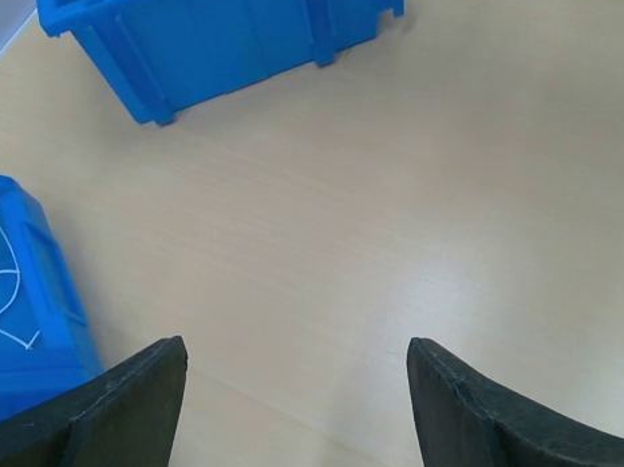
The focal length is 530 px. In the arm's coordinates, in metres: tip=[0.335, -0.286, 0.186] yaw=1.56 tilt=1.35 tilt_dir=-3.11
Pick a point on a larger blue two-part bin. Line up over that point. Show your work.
Larger blue two-part bin: at (185, 34)
Spot straight below the gripper: (358, 445)
Offset right in the image: about -0.100 m
Offset up in the image: about 0.264 m
Image right, in the arm's axes = (cos(yaw), sin(yaw)) = (cos(1.56), sin(1.56)) = (0.011, 1.000)
Image up, in the arm's axes = (-sin(yaw), cos(yaw)) = (-1.000, 0.011)
Move = offset right * image right + offset up * image up = -0.100 * (0.011, 1.000) + 0.264 * (-1.000, 0.011) = (-0.265, -0.097) m
New position = tip + move = (0.335, -0.286) + (-0.265, -0.097) = (0.070, -0.383) m
Length of the move = sqrt((-0.265)^2 + (-0.097)^2) = 0.282 m
Already lined up (within 0.02 m)? 0.282 >= 0.02, so no
